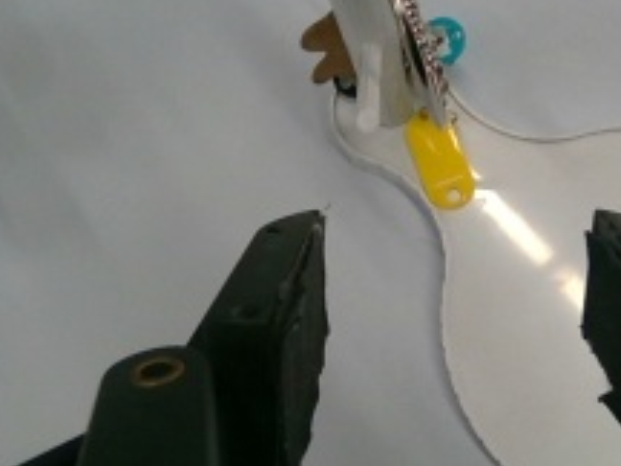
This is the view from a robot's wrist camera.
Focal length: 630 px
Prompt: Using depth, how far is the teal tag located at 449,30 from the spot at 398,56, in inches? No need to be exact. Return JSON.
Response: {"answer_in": 3}

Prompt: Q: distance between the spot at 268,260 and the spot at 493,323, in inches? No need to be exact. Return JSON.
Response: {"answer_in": 7}

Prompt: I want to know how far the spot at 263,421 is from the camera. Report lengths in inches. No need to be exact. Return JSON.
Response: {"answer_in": 3}

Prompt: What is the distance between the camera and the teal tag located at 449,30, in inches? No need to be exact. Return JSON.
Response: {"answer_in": 11}

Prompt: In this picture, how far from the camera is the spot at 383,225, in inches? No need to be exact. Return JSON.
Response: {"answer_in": 11}

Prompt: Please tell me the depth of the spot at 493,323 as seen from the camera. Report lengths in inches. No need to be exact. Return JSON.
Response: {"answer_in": 10}

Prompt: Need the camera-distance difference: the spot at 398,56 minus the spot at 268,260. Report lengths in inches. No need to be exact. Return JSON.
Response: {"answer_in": 6}

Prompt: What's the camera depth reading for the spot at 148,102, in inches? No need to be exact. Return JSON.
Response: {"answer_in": 13}

